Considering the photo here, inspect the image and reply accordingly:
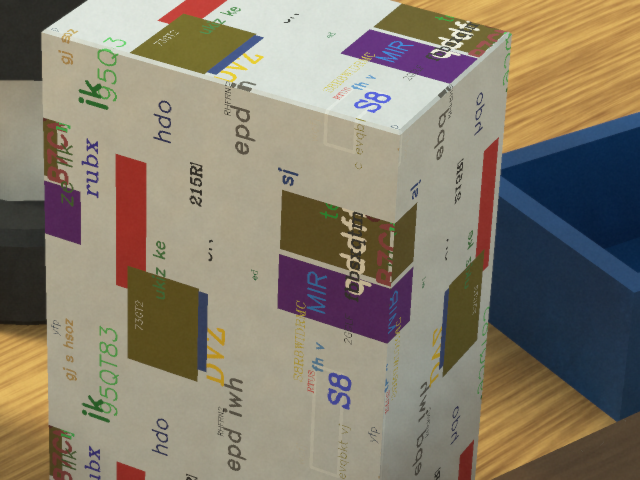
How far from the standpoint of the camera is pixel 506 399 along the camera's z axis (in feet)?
2.647

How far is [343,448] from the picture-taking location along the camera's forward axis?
2.240 feet

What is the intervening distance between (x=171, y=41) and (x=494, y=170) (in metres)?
0.093

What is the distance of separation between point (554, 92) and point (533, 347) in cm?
17.9

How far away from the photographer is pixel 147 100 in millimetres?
663

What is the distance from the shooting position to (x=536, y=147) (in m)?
0.847

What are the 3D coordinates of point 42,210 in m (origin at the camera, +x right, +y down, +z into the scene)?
(-0.086, -0.009, 0.824)

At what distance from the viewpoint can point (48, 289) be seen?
708 mm

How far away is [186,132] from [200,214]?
0.075 ft

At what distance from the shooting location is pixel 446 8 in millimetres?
1038

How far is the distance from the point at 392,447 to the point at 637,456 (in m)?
0.063

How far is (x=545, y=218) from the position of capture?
0.809m

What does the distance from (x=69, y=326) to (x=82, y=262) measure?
0.022 metres

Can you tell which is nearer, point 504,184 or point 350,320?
point 350,320

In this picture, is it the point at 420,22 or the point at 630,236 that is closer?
the point at 420,22

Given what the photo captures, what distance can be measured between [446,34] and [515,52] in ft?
1.102

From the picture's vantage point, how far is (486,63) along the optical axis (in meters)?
0.668

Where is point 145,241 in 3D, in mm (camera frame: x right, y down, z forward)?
(-45, 0, 684)

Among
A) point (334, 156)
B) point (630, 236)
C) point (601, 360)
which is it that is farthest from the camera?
point (630, 236)

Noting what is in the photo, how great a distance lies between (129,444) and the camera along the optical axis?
720mm

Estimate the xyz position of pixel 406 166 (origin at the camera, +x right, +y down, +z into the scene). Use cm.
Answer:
(2.1, -1.8, 63.9)

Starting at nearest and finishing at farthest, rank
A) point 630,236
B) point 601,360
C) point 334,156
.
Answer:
1. point 334,156
2. point 601,360
3. point 630,236
